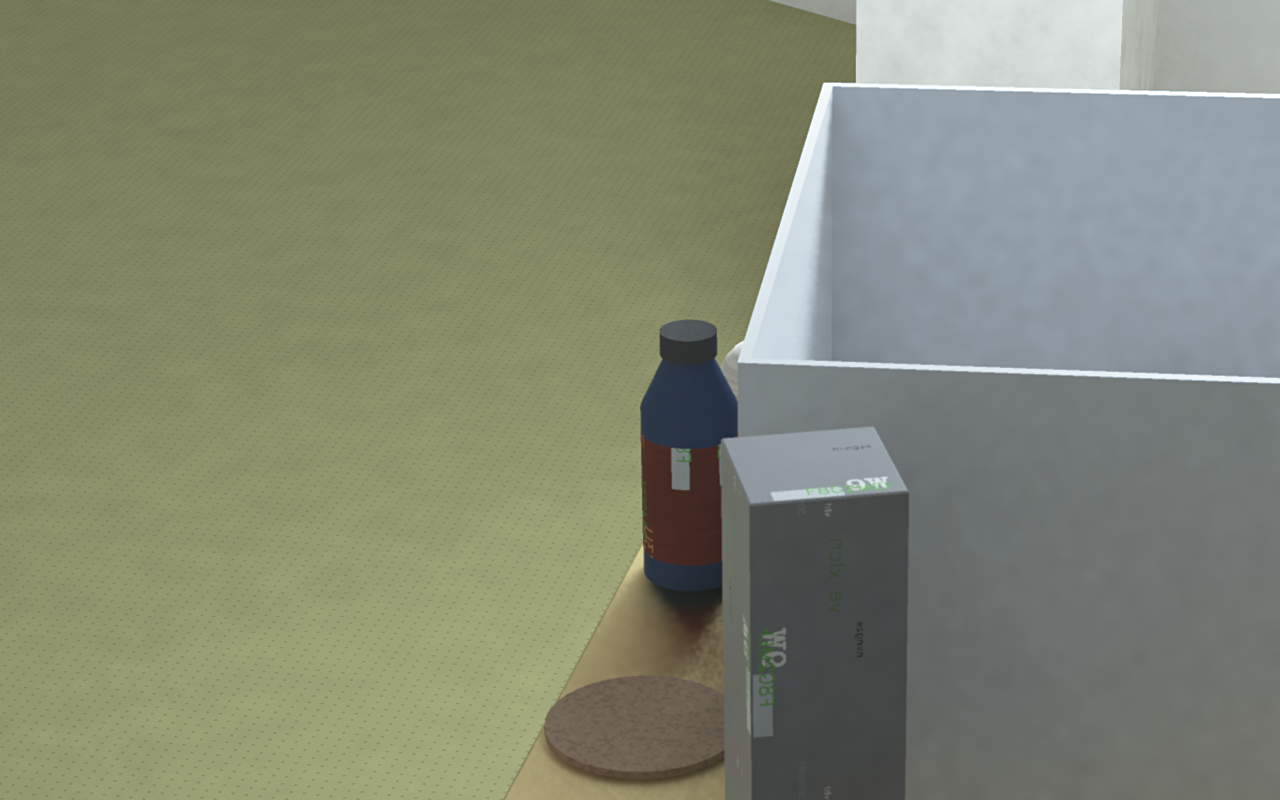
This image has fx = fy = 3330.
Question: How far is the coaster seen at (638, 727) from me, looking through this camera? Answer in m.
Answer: 1.61

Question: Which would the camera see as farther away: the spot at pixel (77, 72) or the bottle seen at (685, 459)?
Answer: spot at pixel (77, 72)

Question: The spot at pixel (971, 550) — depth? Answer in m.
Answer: 1.49

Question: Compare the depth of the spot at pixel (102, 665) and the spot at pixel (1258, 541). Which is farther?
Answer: spot at pixel (102, 665)

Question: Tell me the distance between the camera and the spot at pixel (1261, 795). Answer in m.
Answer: 1.52

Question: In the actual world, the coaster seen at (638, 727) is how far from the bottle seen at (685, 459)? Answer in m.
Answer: 0.17

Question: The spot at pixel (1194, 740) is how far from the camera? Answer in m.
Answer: 1.51

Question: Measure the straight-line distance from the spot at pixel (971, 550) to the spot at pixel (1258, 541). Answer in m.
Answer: 0.13

